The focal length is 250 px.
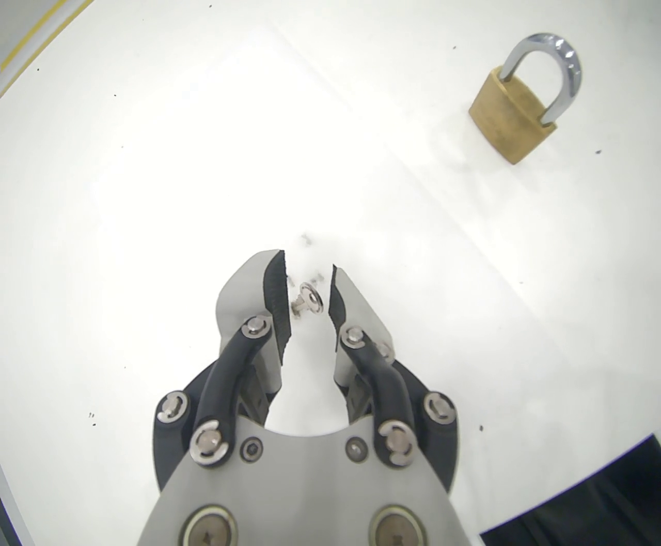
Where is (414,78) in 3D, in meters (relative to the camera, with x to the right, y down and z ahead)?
(0.069, -0.132, 0.159)

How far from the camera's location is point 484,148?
0.15 metres

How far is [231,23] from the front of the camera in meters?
0.19

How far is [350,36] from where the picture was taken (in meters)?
0.17

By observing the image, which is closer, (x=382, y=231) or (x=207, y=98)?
(x=382, y=231)

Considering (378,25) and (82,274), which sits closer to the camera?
(378,25)

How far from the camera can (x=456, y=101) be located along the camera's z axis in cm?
15.3

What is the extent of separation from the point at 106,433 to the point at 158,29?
0.36m

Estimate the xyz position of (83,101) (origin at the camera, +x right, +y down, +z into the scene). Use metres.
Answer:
(-0.224, -0.170, 0.219)

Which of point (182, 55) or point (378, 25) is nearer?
point (378, 25)

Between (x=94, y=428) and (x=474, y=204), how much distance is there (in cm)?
33.1

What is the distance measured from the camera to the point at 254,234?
0.569 feet

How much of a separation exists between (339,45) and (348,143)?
79 mm

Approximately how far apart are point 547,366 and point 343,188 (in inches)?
6.30

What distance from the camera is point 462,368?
0.462 feet

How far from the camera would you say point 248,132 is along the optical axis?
180 millimetres

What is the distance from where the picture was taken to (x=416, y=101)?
0.16 metres

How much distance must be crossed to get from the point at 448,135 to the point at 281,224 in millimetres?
122

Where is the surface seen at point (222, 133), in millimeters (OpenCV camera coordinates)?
(-68, -108, 184)

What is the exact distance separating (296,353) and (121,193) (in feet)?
0.64

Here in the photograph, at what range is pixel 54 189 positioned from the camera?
0.714 ft

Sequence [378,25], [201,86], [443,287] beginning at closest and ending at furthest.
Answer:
[443,287]
[378,25]
[201,86]

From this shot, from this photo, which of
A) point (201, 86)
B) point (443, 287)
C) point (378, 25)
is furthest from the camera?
point (201, 86)
